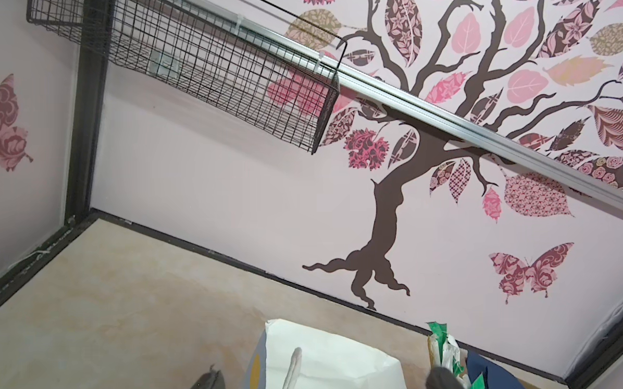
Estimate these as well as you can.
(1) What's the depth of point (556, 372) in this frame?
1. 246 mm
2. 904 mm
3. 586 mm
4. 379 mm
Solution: 2. 904 mm
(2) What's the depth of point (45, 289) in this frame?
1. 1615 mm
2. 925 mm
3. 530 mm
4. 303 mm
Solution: 3. 530 mm
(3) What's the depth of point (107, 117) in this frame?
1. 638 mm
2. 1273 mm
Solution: 1. 638 mm
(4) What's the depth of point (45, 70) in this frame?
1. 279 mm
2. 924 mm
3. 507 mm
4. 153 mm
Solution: 3. 507 mm
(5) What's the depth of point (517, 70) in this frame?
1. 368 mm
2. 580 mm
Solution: 2. 580 mm
